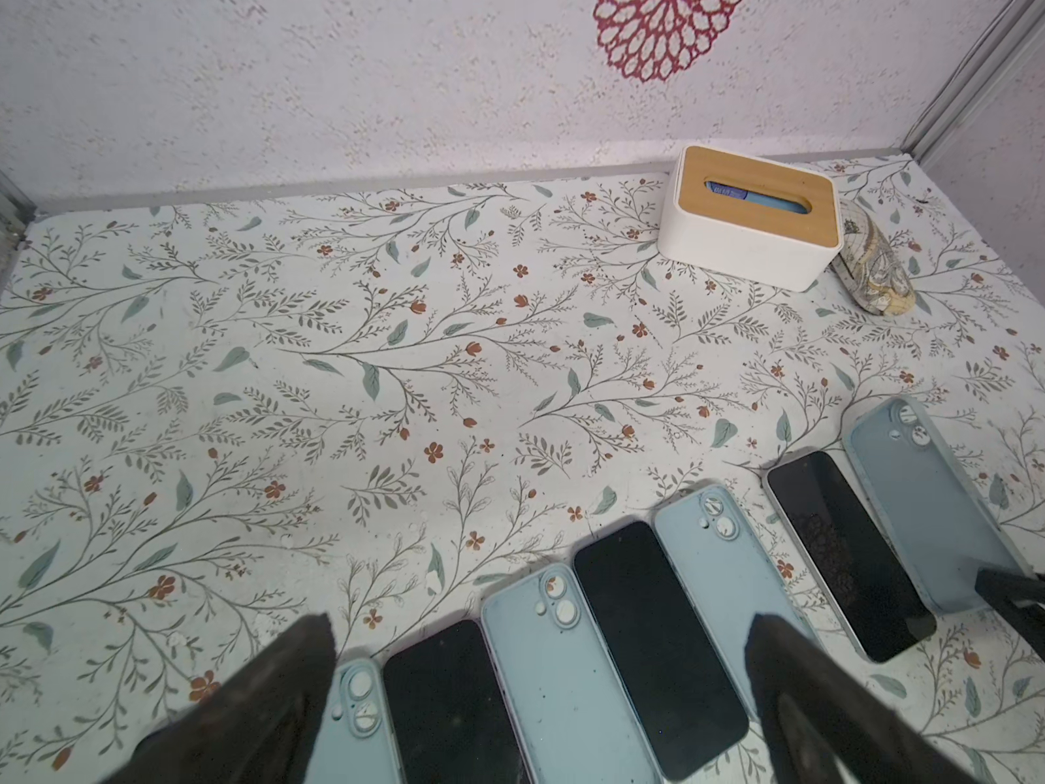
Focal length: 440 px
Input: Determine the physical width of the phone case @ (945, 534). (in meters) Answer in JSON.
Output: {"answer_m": 0.072}
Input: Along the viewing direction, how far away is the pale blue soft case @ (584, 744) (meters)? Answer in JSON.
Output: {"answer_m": 0.292}
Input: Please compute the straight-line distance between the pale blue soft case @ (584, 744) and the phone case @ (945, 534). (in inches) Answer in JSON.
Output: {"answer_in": 11.7}
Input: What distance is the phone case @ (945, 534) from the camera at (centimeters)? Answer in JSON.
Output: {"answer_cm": 32.4}
